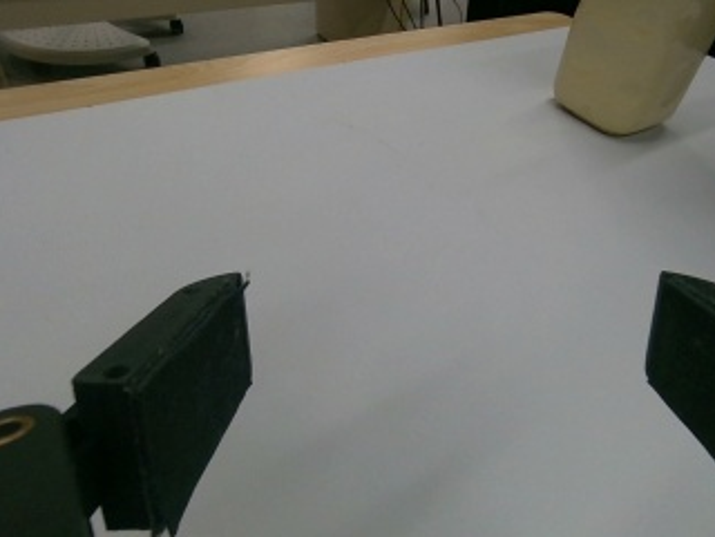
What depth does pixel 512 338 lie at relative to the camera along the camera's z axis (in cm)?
22.0

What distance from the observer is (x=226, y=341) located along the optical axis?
87 millimetres

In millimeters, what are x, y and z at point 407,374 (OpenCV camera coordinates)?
(22, 45, 205)

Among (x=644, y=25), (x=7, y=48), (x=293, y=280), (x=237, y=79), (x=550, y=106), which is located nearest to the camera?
(x=293, y=280)

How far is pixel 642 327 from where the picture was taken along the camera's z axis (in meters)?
0.227

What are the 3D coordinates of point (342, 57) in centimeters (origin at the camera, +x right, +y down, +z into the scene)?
(-1.4, -20.8, 47.8)

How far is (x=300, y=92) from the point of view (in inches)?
15.09

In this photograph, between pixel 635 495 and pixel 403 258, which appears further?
pixel 403 258

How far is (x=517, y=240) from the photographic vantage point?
0.883 feet

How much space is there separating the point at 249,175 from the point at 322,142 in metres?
0.061

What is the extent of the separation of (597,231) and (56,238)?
295mm

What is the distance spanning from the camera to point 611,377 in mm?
206

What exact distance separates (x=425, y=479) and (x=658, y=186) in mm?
265

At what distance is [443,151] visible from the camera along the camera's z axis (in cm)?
33.4

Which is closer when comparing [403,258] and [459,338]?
[459,338]

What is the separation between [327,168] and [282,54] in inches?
8.98

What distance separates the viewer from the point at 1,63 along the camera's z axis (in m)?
1.633
